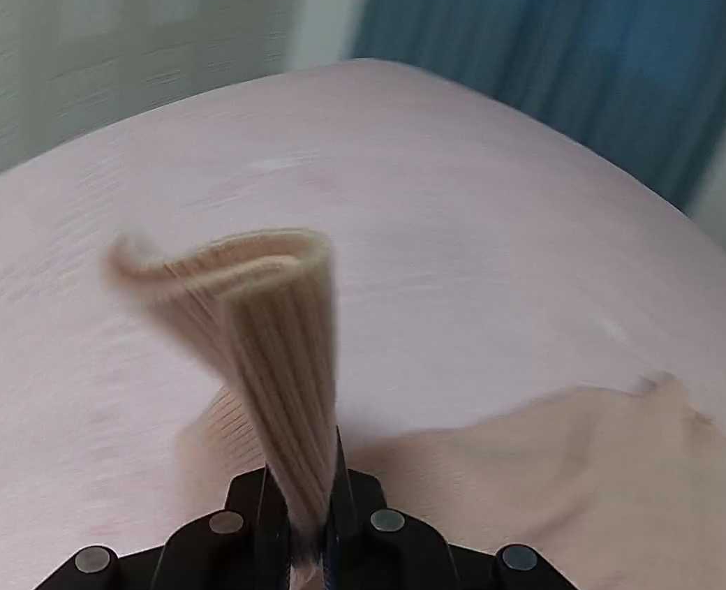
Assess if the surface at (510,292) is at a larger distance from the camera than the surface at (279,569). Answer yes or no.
Yes

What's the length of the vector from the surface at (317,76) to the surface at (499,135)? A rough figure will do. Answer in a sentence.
The distance separating the surface at (317,76) and the surface at (499,135) is roughly 18 inches.

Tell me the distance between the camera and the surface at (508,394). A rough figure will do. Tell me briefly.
The surface at (508,394) is at a depth of 13 inches.

